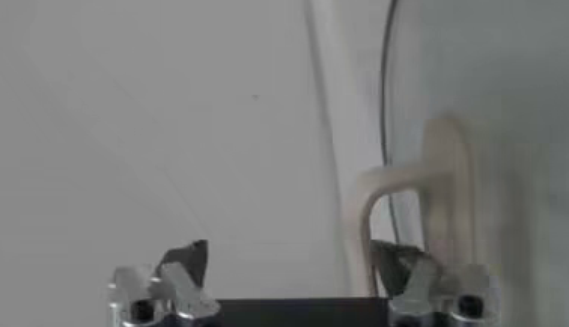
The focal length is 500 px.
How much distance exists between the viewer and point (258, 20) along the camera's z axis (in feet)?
1.63

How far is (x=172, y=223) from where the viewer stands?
0.53m

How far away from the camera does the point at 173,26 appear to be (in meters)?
0.48

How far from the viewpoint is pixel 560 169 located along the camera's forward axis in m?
0.17

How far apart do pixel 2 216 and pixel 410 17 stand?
44.6 centimetres

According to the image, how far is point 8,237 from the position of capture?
1.649 feet

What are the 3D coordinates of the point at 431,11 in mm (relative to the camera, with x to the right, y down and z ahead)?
(72, -75, 241)

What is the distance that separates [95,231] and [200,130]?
0.503 feet

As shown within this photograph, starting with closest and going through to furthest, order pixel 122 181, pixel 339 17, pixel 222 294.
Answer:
1. pixel 339 17
2. pixel 122 181
3. pixel 222 294

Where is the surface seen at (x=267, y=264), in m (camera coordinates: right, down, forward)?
(-0.020, 0.110, 0.550)

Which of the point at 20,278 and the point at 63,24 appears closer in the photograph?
the point at 63,24

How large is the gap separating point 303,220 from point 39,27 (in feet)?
1.09

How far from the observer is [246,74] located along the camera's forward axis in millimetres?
506

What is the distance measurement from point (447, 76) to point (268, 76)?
11.44 inches

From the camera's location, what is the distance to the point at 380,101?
343 millimetres

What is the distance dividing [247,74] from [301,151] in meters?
0.10

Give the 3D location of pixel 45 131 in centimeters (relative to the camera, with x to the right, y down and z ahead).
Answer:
(-24.1, -3.2, 48.7)

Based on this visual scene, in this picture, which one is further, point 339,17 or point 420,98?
point 339,17

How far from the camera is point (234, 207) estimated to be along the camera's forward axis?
532 mm

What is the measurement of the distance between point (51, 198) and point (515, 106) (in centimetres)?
45.5

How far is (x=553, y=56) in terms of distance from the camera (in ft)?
0.54

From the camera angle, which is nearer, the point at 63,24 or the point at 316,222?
the point at 63,24

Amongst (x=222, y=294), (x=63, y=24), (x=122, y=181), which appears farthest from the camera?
(x=222, y=294)
